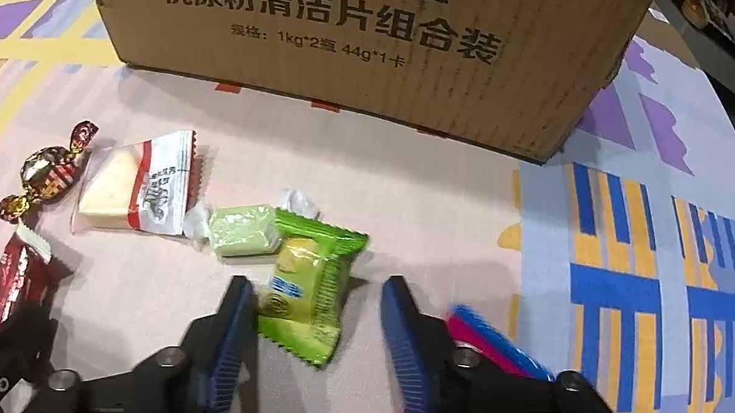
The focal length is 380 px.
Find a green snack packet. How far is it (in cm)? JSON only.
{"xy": [303, 294], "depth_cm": 11.3}
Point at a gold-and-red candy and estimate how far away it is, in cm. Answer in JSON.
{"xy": [48, 173], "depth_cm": 13.6}
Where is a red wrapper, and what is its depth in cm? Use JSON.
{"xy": [24, 267], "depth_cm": 10.8}
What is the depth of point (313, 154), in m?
0.158
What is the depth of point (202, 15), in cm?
14.2
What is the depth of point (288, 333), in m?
0.112
